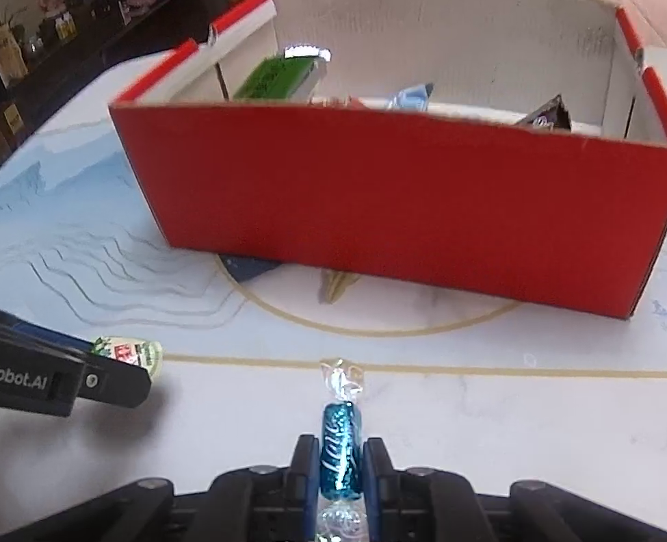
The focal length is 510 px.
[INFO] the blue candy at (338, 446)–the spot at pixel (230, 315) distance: 14.8 centimeters
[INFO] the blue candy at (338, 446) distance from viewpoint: 14.0 centimeters
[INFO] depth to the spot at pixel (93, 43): 269.9 centimeters
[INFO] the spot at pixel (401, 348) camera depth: 24.4 centimeters
